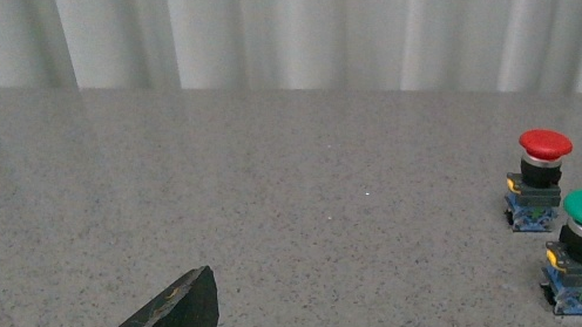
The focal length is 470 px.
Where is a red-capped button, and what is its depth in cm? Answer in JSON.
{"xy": [543, 143], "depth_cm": 34.4}
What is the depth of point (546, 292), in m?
0.315
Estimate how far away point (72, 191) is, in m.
0.426
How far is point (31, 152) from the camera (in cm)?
49.6
